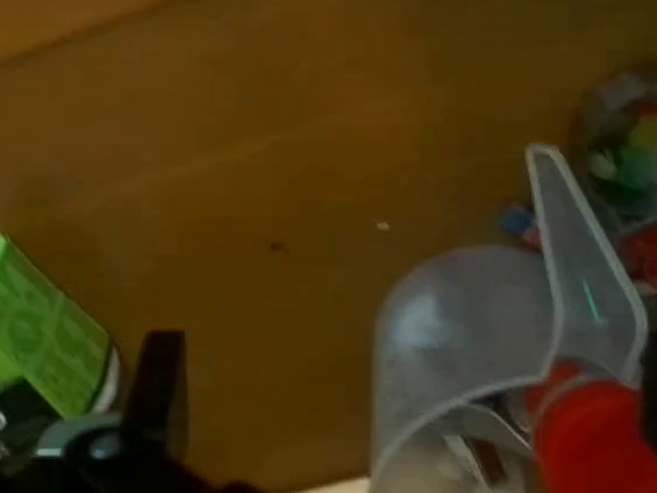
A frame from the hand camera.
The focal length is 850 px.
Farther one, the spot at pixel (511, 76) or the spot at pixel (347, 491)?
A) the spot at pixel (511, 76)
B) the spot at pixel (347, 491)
B

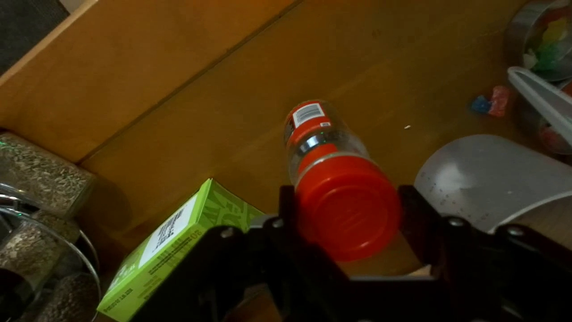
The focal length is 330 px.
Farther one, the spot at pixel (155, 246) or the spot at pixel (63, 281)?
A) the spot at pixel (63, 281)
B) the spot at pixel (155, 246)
A

